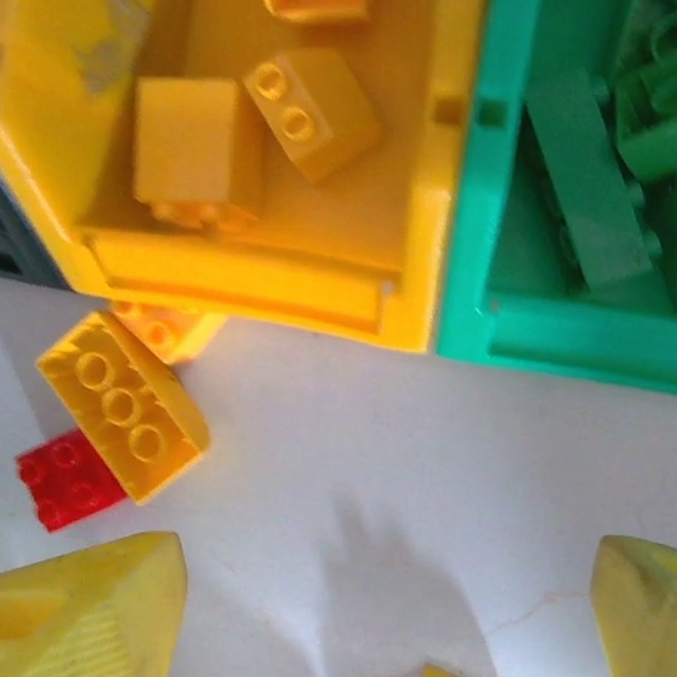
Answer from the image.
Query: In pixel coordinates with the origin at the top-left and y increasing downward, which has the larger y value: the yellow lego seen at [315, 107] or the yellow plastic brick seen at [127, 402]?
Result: The yellow plastic brick.
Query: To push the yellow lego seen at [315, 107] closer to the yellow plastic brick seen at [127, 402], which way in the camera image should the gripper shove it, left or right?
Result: Left.
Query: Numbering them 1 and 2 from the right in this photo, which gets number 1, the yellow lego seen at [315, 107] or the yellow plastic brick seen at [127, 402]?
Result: The yellow lego.
